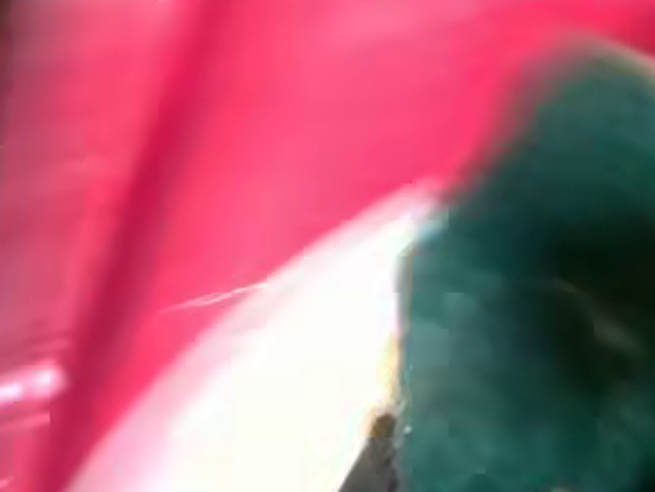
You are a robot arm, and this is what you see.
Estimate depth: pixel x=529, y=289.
10.6cm
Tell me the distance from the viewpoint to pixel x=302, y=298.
11.4cm
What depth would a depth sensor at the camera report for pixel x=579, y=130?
10.6cm
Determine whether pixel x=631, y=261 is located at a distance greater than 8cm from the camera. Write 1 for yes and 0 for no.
1
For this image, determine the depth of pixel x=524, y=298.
10.5cm
